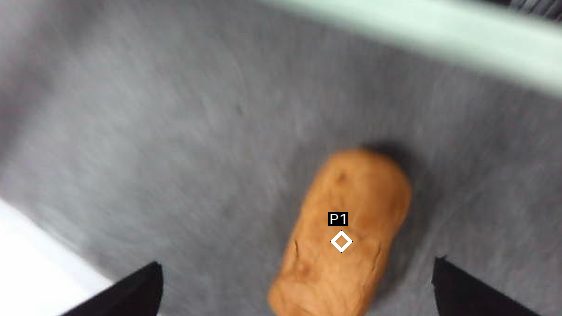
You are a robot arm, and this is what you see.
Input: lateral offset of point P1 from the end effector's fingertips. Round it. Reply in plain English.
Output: Approximately 2 centimeters right.
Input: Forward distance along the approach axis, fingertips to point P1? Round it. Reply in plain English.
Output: 6 centimeters along the approach axis.
